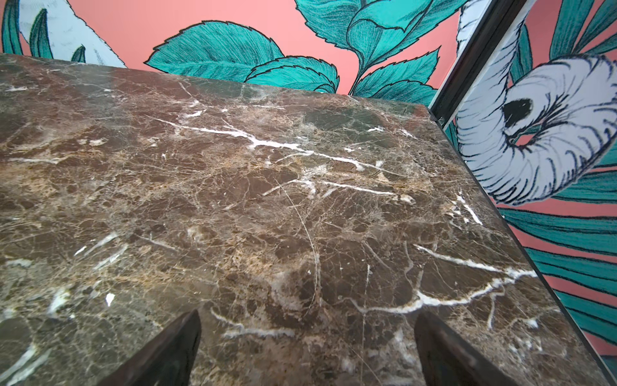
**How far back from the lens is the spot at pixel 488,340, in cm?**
Roughly 16.4 cm from the viewpoint.

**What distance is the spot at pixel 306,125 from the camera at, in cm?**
It's about 30.6 cm away.

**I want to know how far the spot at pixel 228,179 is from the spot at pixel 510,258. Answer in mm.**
It's about 292 mm.

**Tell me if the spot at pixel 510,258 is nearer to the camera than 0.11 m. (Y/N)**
N

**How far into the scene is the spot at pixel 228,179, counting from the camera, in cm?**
That's 22.8 cm.

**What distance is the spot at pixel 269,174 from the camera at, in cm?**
Its depth is about 24.0 cm.

